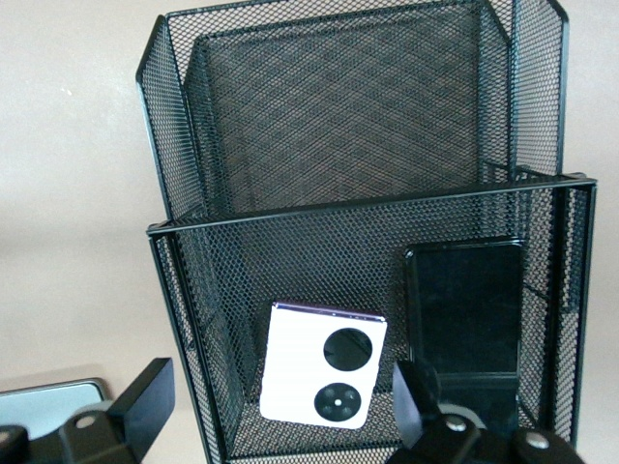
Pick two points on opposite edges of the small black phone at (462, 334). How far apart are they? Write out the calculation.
Physical size ≈ 7.0 cm
Edges: (409, 333), (519, 336)
Size in pixels = √((519 - 409)² + (336 - 333)²) = 110 px
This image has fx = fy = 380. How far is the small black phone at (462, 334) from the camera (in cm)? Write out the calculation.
Depth = focal length · physical size / size in pixels = 380 · 7.0 / 110 = 24.2 cm
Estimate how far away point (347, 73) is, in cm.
32.7
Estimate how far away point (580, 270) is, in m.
0.217
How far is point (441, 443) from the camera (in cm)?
9.7
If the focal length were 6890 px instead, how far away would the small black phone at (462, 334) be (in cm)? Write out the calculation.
Depth = focal length · physical size / size in pixels = 6890 · 7.0 / 110 = 438.5 cm
